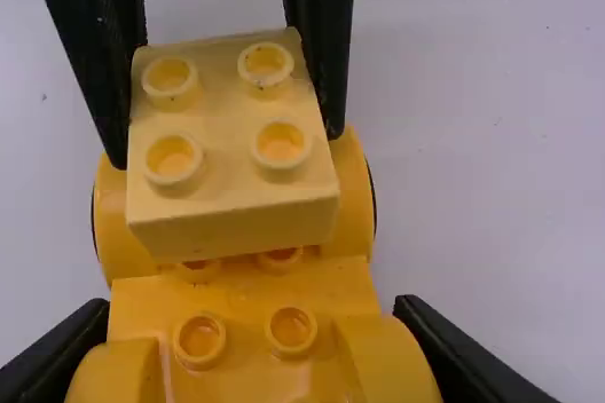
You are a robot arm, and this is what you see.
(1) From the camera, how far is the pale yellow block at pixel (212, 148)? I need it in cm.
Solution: Approx. 7.4 centimetres.
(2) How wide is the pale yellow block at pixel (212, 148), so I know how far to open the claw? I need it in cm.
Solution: Approx. 3.2 centimetres.
